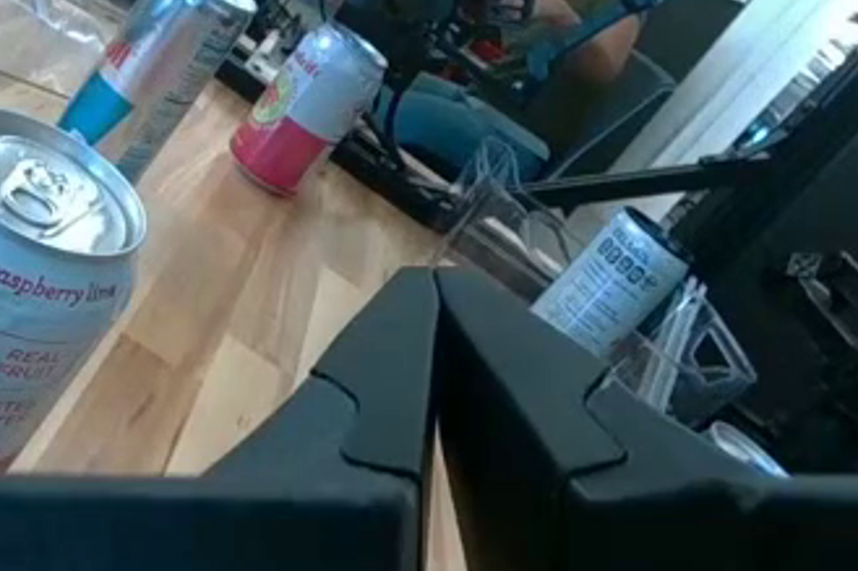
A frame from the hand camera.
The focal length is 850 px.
Which half of a mirrored copy of this photo contains the blue-and-silver can at [194, 9], right or left?
Right.
If a robot asked for the rightmost of the silver-and-red can at [327, 79] and the blue-and-silver can at [194, 9] picked the silver-and-red can at [327, 79], did it make a mistake?
No.
